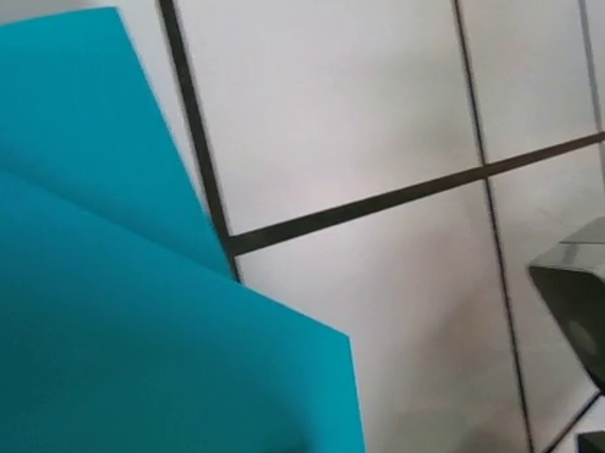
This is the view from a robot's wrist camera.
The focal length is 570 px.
Taking depth into account, pixel [604, 240] and the shared paper at [22, 286] are 4.4 inches apart.
The shared paper at [22, 286] appears at a camera distance of 2.8 inches.
Seen from the camera, pixel [406, 312] lies at a depth of 5.7 inches.
From the camera's viewpoint, the farther of pixel [185, 342] and pixel [604, 240] is pixel [604, 240].
Pixel [301, 345] lies at roughly 3.9 inches from the camera.
Of the two, pixel [107, 315] and pixel [481, 273], the one nearest the camera is pixel [107, 315].
The camera is separated from pixel [150, 95] by 3.8 inches.
